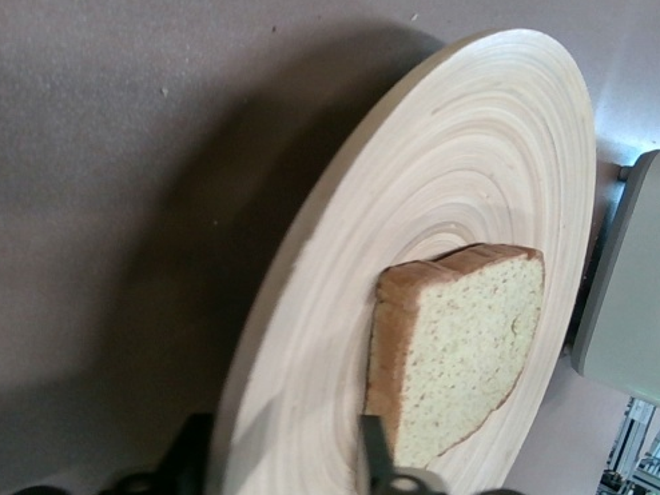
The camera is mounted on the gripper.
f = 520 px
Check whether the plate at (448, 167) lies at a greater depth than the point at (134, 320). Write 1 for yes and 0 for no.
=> 1
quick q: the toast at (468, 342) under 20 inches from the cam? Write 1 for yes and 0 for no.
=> 1
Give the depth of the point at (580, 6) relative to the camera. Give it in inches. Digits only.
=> 13.0
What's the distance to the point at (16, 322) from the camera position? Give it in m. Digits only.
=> 0.125
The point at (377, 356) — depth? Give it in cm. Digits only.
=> 20.9
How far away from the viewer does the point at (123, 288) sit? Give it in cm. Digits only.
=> 14.5
